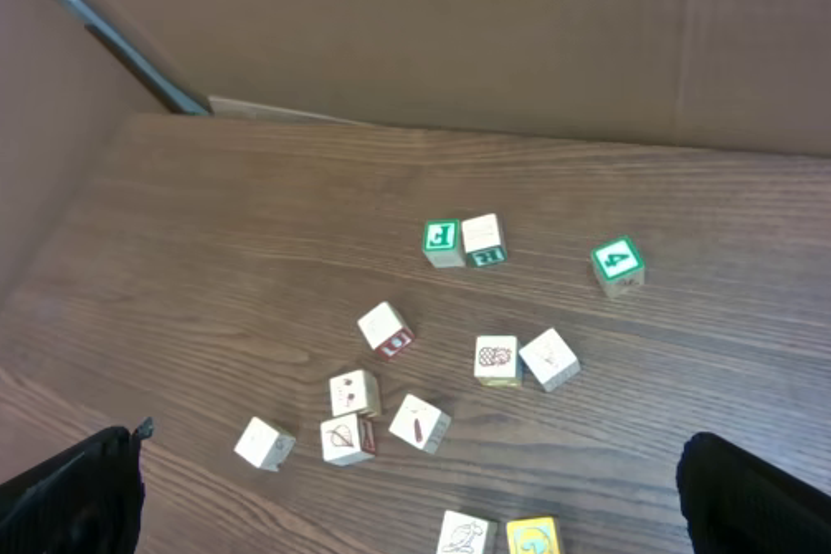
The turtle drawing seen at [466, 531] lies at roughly 343 mm from the camera.
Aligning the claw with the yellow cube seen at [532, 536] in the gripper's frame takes 67 mm right and 219 mm down.
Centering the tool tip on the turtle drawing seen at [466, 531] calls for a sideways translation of 27 mm right.
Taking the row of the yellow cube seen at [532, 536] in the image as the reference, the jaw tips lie above it.
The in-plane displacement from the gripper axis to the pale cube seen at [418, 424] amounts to 5 mm left and 196 mm down.
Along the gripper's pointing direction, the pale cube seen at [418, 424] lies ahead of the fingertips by 232 mm.
